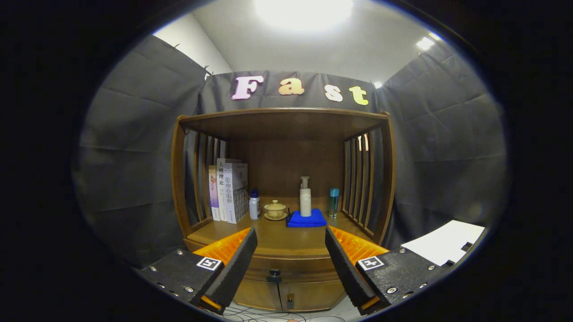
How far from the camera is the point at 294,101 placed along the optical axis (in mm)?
1107

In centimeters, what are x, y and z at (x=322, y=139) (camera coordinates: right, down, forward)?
(13.5, -13.1, 59.4)

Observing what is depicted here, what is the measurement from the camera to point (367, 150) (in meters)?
0.415

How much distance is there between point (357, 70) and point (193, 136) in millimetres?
1907

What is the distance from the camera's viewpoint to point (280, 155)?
0.628 m

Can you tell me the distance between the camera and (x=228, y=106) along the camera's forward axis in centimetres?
104.5

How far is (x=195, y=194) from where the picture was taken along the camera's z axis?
381 millimetres

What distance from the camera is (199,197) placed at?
39.7cm

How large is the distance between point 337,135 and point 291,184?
0.300 metres

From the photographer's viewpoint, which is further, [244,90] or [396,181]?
[244,90]

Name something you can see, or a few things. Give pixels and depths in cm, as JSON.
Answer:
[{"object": "square black-and-white marker", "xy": [209, 263], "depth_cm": 6.0}, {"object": "closed drawer", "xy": [291, 264], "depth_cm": 27.2}]

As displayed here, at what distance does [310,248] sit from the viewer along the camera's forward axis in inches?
12.58

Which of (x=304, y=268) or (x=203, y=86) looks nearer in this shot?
(x=304, y=268)

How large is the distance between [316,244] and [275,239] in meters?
0.120

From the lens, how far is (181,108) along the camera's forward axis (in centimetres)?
80.4

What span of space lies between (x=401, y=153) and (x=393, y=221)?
0.629 metres

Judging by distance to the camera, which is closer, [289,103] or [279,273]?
[279,273]

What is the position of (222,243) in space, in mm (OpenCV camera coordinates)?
(-58, 75, 101)
